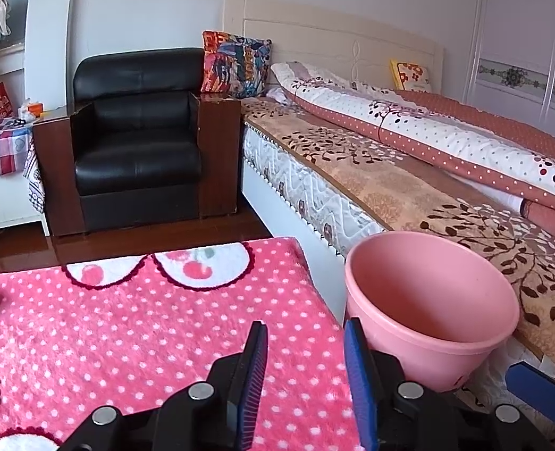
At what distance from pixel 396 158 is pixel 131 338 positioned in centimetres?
77.8

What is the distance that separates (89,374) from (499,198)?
789 millimetres

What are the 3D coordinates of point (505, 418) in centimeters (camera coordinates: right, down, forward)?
(5.5, 4.7, 5.5)

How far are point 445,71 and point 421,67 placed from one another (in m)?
0.450

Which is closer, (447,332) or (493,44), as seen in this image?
(447,332)

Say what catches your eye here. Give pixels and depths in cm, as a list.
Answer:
- pink dotted blanket (144, 320): 30.7 cm
- pink bin (431, 304): 46.1 cm
- bed (410, 182): 68.6 cm
- black armchair (139, 134): 145.8 cm

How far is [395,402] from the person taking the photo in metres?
0.072

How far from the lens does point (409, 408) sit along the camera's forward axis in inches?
2.68

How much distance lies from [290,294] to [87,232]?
1.302 metres

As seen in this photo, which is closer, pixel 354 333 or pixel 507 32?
pixel 354 333

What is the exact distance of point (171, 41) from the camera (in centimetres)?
164.2

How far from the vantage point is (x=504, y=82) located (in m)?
2.197

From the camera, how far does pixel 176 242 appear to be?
52.28 inches

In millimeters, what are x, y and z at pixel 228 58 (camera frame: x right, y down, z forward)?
(-274, -894, 1587)

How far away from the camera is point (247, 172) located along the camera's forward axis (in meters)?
1.429

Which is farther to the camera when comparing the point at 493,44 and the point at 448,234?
the point at 493,44

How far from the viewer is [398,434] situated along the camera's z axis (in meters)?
0.062

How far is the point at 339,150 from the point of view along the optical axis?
87.4cm
